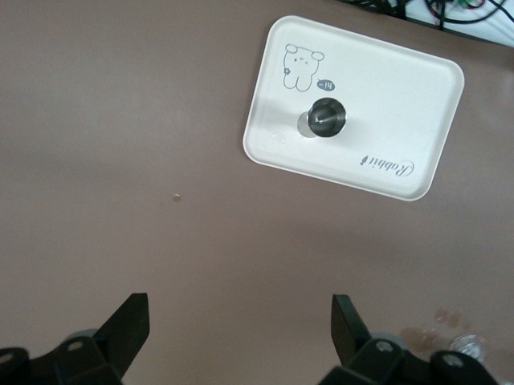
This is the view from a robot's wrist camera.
To center the small crumb on the gripper's axis, what sideways and vertical motion is required (millimetres)? -> 124 millimeters left / 28 millimeters up
Left or right: where is the tray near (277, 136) relative to the jaws? -> Right
Report the tray's offset above or below the gripper's aim line in the gripper's own frame. Give it in millimetres. -> 126 millimeters up
